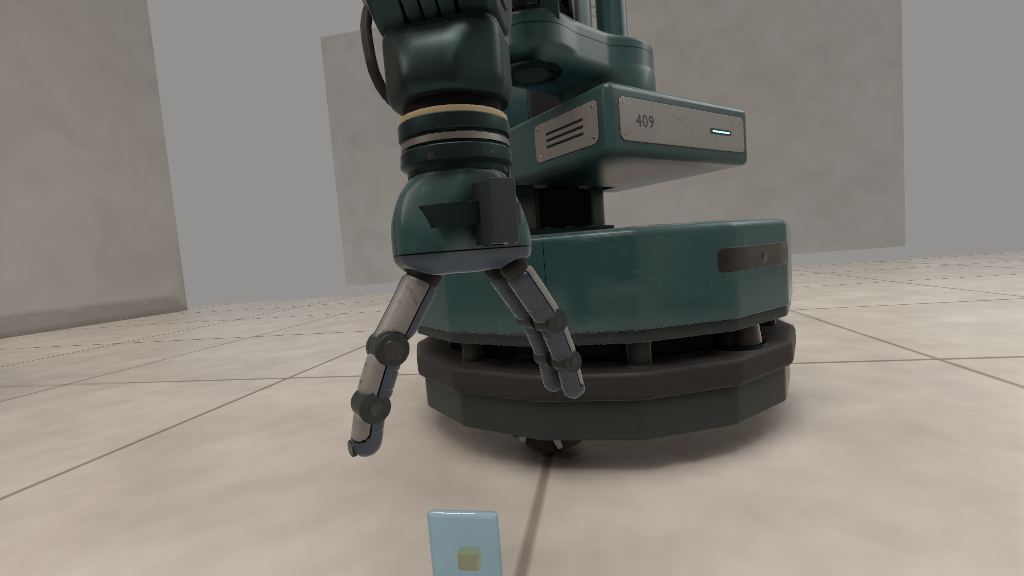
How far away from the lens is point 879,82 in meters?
4.454

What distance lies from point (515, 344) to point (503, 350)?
0.063 m

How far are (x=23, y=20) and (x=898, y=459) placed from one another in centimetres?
416.8

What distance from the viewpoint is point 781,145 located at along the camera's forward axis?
4661 millimetres

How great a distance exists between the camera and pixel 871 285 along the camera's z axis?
68.42 inches

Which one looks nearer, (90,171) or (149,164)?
(90,171)

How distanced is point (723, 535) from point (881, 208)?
18.245ft

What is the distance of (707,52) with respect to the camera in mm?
4714

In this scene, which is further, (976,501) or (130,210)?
(130,210)

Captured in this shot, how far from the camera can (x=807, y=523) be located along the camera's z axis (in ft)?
1.158

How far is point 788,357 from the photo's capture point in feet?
1.651

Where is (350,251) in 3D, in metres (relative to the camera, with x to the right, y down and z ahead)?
(-2.000, -0.452, 5.654)

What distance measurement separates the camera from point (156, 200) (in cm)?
330.9

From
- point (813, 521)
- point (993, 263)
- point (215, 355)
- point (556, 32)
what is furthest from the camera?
point (993, 263)

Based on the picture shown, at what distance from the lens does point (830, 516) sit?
35.9 centimetres

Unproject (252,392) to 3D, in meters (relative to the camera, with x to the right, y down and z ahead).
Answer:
(-0.500, 0.201, 0.880)

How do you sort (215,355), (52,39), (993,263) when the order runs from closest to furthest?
(215,355) < (993,263) < (52,39)

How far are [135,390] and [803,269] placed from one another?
3096 millimetres

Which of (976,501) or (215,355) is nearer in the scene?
(976,501)

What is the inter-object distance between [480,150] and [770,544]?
34.3cm

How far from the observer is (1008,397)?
1.858ft

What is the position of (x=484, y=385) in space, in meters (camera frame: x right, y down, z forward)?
(-0.029, 0.104, 0.485)

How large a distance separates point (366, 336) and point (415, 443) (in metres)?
0.964
